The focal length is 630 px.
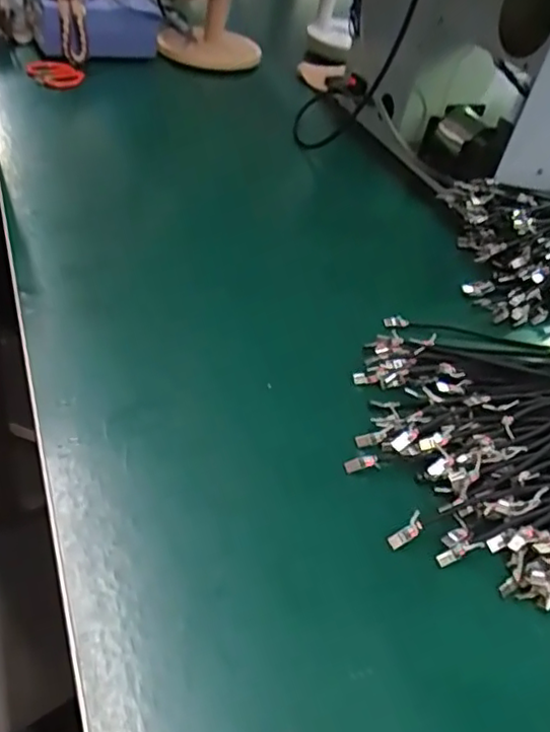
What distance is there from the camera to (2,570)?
1069 mm

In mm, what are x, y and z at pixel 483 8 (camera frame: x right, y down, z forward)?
(249, -434, 786)

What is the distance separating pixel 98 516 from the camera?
415 millimetres

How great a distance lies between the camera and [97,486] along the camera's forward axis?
1.411 ft

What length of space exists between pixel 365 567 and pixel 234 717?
0.423 ft

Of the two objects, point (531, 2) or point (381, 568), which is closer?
point (381, 568)

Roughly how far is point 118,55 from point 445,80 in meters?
0.531

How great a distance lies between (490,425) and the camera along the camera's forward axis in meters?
0.515

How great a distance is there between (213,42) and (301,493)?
941 mm

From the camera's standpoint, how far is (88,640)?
0.352m

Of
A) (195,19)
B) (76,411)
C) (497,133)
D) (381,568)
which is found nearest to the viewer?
(381,568)

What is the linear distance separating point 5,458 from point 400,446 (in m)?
0.771

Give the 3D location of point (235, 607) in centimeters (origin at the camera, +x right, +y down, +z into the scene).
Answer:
(-2.5, 14.7, 39.0)

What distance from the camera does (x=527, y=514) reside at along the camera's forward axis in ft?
1.510

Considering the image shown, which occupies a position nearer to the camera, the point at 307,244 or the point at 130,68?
the point at 307,244

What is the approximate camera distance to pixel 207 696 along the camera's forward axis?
13.81 inches

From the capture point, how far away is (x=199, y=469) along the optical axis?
454mm

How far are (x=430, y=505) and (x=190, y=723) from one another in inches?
8.74

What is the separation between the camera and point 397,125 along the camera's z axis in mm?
937

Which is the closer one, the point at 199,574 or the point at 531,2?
the point at 199,574

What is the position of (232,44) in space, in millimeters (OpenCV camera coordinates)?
(-79, -580, 1122)

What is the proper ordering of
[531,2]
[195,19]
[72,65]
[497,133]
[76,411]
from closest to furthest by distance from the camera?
[76,411] → [531,2] → [497,133] → [72,65] → [195,19]

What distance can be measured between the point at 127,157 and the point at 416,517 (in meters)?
0.873
